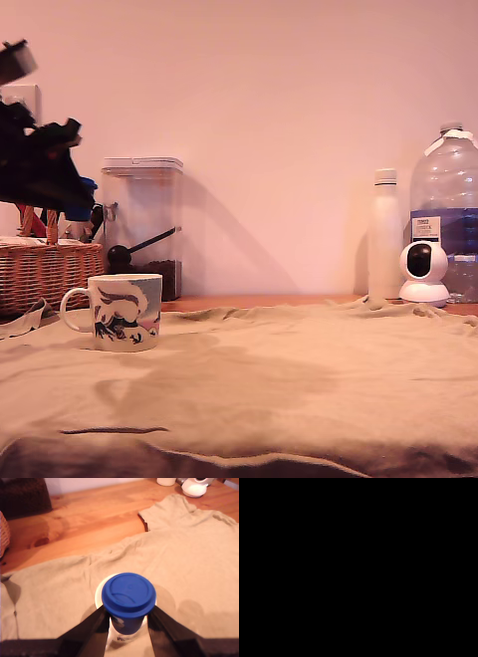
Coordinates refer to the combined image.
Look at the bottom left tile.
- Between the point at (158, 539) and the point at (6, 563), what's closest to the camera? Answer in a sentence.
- The point at (6, 563) is in front.
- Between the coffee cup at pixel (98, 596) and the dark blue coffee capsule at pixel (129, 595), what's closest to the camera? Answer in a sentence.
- The dark blue coffee capsule is in front.
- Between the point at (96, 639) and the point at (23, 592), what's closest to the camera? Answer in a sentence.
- The point at (96, 639) is in front.
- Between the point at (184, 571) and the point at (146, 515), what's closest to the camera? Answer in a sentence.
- The point at (184, 571) is in front.
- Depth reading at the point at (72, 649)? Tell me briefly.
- Roughly 2.4 inches.
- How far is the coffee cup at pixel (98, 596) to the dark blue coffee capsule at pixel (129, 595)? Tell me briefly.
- About 5.0 inches apart.
